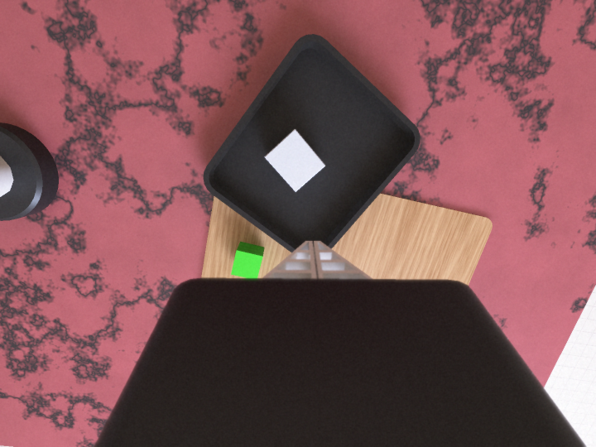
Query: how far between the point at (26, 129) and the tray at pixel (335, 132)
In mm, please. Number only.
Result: 293
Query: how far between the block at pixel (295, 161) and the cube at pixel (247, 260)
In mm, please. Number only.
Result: 109
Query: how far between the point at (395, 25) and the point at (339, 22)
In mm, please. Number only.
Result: 51
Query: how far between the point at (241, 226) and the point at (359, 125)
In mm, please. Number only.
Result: 157
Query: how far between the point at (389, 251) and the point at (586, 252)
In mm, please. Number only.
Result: 236
